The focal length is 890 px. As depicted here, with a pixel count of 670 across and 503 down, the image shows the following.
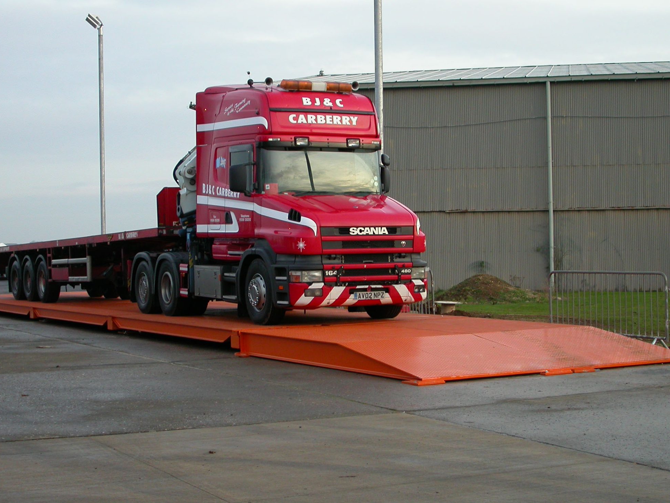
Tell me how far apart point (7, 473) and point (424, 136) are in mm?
28777

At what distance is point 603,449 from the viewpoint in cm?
672

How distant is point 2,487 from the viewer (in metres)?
5.69

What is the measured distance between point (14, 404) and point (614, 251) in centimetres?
2731

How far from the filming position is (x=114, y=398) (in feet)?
30.3

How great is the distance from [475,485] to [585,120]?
2899cm

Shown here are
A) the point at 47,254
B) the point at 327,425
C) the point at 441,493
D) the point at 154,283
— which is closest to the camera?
the point at 441,493

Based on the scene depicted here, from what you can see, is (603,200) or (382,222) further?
(603,200)

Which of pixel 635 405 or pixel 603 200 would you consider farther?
pixel 603 200

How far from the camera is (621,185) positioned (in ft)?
107

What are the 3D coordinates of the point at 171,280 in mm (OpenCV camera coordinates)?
(-2944, 524, 15970)

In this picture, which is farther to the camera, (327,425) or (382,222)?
(382,222)

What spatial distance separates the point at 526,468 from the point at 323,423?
86.2 inches

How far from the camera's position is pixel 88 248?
20.3 m

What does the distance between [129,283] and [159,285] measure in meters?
1.96

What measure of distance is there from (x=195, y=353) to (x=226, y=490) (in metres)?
7.90

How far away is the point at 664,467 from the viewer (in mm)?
6184

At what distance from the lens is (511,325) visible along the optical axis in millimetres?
12574

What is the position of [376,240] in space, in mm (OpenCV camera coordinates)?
(611, -160, 12960)

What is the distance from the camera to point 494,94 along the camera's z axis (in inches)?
1309

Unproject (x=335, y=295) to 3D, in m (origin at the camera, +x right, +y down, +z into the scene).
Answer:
(0.01, 0.63, 12.74)

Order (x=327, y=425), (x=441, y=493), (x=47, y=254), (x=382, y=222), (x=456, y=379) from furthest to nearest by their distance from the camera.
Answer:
(x=47, y=254) → (x=382, y=222) → (x=456, y=379) → (x=327, y=425) → (x=441, y=493)

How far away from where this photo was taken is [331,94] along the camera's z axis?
1430 centimetres
